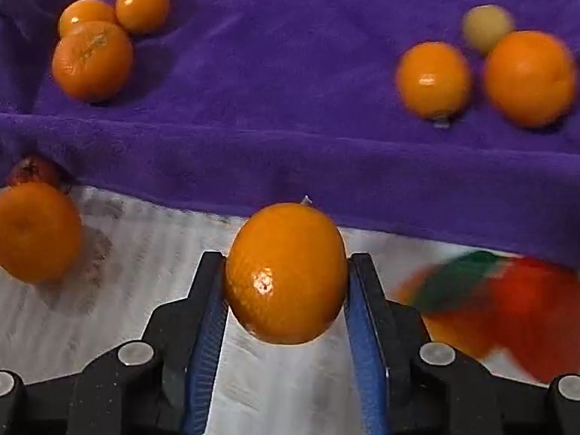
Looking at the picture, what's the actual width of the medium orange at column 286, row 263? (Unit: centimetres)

3.0

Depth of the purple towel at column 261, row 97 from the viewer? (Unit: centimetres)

21.3

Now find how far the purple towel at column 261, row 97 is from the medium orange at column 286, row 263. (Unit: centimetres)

11.9

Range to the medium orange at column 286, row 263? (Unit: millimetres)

106

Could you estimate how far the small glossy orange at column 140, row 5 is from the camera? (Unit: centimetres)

23.5

